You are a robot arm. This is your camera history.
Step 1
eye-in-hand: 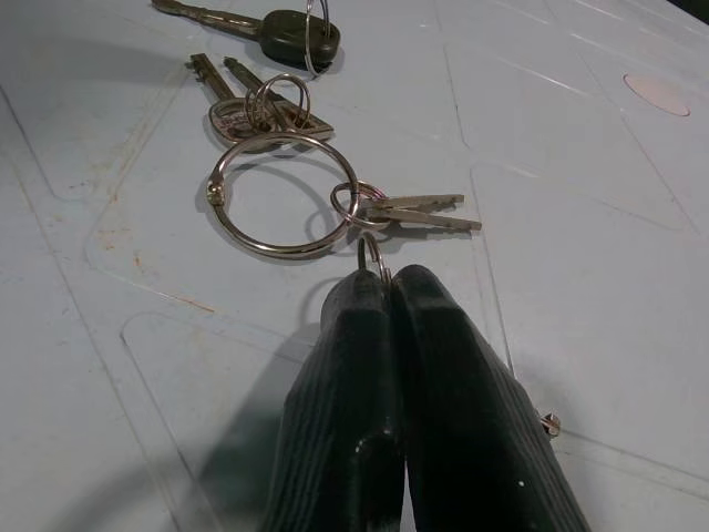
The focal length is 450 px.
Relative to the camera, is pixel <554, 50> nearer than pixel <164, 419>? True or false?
false
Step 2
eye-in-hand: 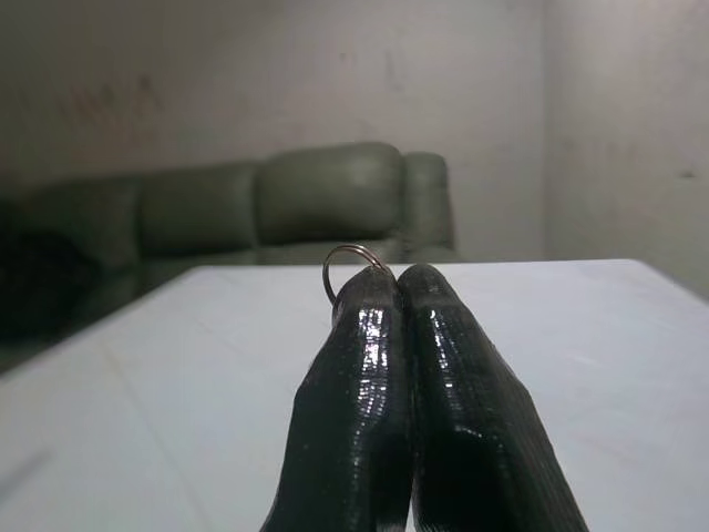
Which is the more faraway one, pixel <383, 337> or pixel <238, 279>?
It would be pixel <238, 279>.
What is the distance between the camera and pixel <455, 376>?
6.4 cm, roughly.
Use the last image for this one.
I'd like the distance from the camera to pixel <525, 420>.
Pixel <525, 420> sits about 6.2 cm away.
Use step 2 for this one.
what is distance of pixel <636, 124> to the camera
About 89.8 cm from the camera.
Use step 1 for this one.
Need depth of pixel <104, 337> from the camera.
Looks like 9.3 cm.
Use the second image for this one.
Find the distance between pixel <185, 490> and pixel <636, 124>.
Looks like 98.5 cm.
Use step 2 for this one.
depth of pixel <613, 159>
I'd estimate 100.4 cm.
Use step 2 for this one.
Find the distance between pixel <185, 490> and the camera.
Looks like 30.4 cm.
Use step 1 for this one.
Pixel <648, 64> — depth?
Roughly 31.9 cm from the viewpoint.
